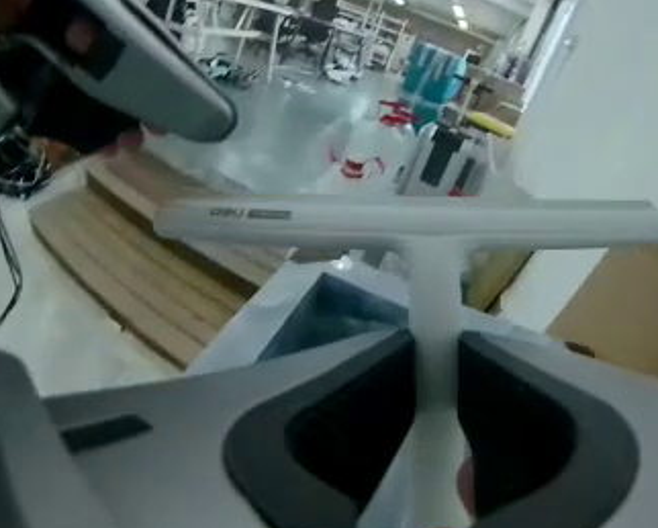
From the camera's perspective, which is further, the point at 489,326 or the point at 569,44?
the point at 569,44

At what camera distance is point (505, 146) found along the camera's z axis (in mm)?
1674

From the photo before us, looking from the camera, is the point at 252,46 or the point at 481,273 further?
the point at 252,46

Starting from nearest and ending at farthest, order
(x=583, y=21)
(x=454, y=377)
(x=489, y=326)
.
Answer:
1. (x=454, y=377)
2. (x=489, y=326)
3. (x=583, y=21)

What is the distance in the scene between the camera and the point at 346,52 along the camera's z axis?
163.88 inches

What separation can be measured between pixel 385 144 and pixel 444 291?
4.106 feet

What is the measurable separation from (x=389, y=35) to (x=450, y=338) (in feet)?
20.556

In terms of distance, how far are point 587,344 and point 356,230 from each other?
57.0 centimetres

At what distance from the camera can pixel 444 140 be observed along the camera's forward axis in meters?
1.127

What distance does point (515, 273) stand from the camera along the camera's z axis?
95.4 cm

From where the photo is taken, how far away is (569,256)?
0.630m

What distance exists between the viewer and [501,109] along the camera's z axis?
2008 millimetres

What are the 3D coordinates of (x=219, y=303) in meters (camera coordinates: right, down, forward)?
(-0.384, 0.144, 1.159)

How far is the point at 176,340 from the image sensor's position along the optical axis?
103.6cm

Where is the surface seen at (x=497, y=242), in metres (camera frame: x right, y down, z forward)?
(0.059, -0.006, 0.099)

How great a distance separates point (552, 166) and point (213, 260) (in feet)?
4.498

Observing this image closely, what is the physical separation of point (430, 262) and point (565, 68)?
1788 mm

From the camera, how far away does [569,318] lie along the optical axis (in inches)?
20.82

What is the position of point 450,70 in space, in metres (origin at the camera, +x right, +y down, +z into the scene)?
(0.836, -1.445, 1.881)

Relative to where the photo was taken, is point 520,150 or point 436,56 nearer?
point 520,150

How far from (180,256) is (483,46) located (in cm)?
631.7

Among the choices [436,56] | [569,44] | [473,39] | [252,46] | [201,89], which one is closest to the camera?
[201,89]

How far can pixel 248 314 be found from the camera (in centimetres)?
37.6
